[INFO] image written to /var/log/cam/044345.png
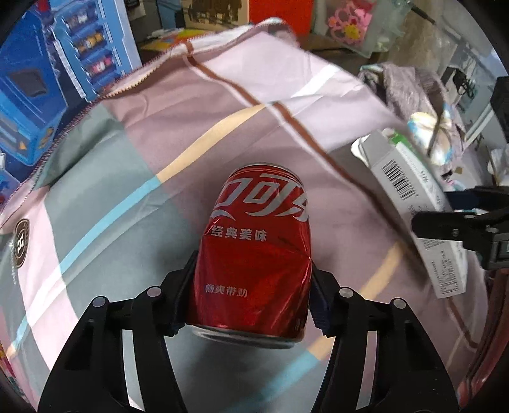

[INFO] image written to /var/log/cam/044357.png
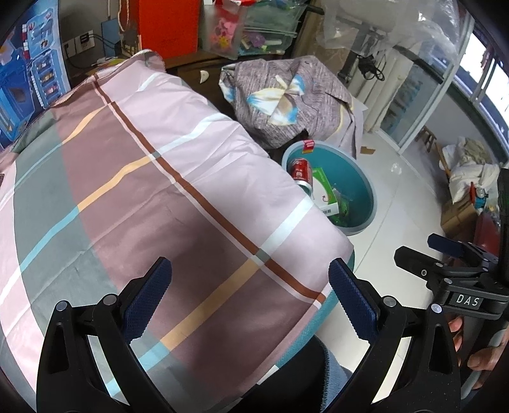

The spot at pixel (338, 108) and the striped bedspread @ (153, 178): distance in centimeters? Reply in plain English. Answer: The distance of the spot at pixel (338, 108) from the striped bedspread @ (153, 178) is about 51.9 centimetres.
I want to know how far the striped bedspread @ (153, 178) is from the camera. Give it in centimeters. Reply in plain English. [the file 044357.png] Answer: The striped bedspread @ (153, 178) is at a depth of 23.4 centimetres.
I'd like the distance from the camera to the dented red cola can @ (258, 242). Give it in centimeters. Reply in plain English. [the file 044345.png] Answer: The depth of the dented red cola can @ (258, 242) is 8.6 centimetres.
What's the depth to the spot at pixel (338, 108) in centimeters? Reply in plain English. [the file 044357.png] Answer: The range from the camera to the spot at pixel (338, 108) is 47.6 centimetres.
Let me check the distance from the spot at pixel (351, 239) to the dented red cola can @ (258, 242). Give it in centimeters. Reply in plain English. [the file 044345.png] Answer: Measured point to point, the spot at pixel (351, 239) and the dented red cola can @ (258, 242) are 10.7 centimetres apart.
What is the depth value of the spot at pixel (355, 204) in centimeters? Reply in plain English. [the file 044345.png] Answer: The spot at pixel (355, 204) has a depth from the camera of 16.3 centimetres.
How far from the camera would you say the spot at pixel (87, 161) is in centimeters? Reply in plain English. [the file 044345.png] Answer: The distance between the lens and the spot at pixel (87, 161) is 17.0 centimetres.
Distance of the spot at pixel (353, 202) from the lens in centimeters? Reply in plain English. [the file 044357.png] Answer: In camera coordinates, the spot at pixel (353, 202) has a depth of 44.2 centimetres.
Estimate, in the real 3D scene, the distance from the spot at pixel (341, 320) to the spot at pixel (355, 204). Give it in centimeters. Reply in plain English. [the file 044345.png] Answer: Straight-line distance, the spot at pixel (341, 320) to the spot at pixel (355, 204): 12.7 centimetres.
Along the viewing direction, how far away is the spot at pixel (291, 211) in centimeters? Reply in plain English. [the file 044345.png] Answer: The camera is separated from the spot at pixel (291, 211) by 9.7 centimetres.
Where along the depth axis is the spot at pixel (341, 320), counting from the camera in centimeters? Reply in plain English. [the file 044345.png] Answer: The spot at pixel (341, 320) is at a depth of 6.2 centimetres.
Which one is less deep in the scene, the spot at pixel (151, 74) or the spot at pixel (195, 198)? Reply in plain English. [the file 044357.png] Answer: In the depth comparison of the spot at pixel (151, 74) and the spot at pixel (195, 198), the closer one is the spot at pixel (195, 198).
